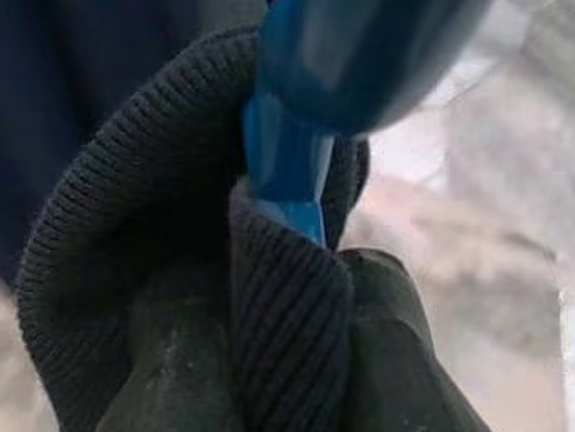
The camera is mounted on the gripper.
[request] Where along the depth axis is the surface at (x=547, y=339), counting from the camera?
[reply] I'd say 31.3 inches.
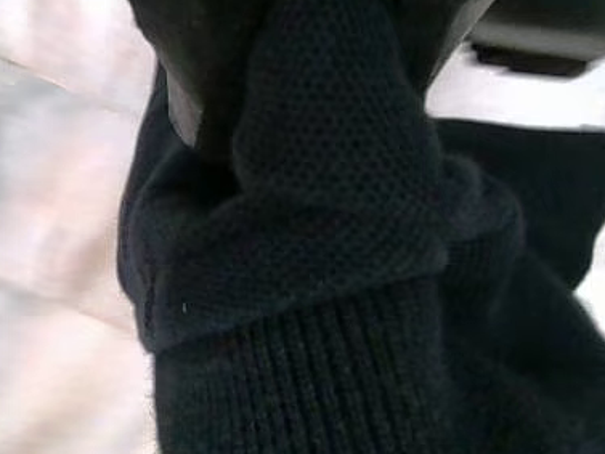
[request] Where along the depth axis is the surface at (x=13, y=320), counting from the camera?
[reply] I'd say 32.2 inches.
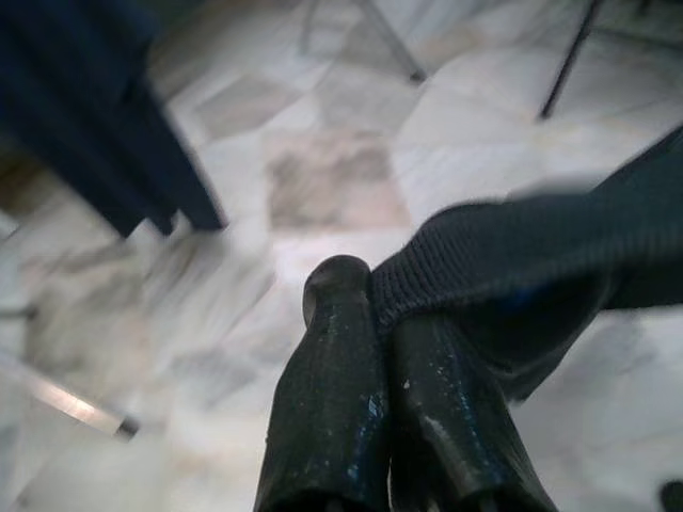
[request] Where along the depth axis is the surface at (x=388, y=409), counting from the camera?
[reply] I'd say 2.4 inches.
